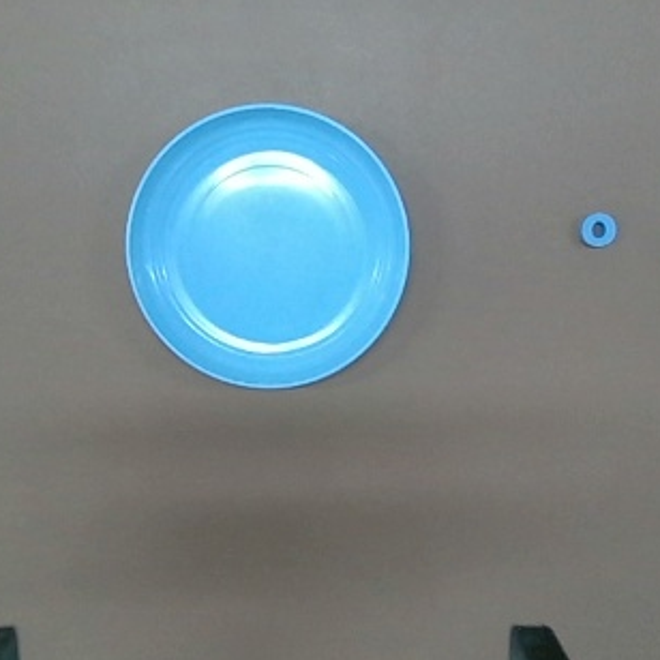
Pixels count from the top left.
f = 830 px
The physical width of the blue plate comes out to 19.5 centimetres.
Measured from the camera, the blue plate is 59.2 centimetres away.
